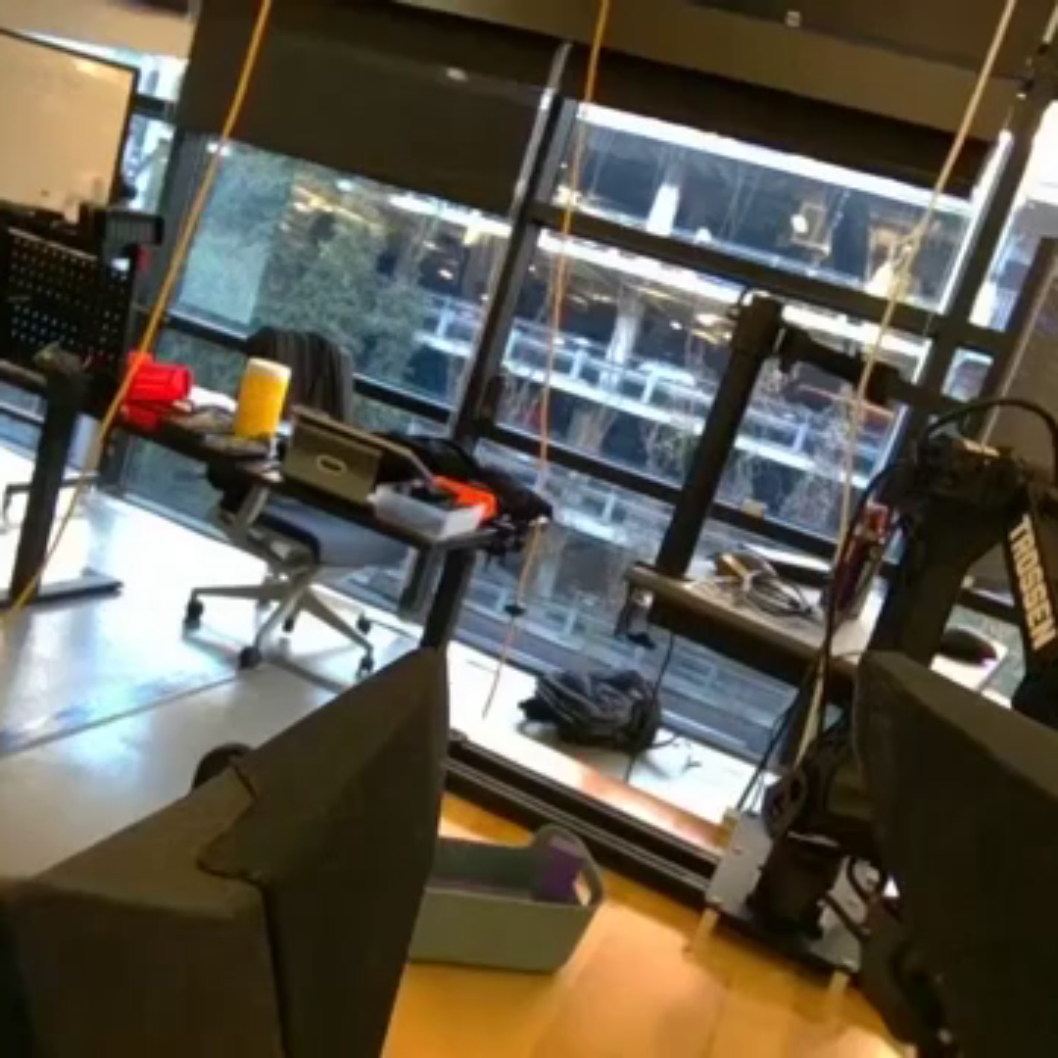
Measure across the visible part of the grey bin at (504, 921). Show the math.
True span ≈ 8.6 cm
Edge pixels: (502, 969), (514, 849)
Span in the image = sqrt((514 - 502)^2 + (969 - 849)^2) = 121 px
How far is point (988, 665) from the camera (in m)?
1.328
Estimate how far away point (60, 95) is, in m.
3.747
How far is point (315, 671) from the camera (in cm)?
317.4
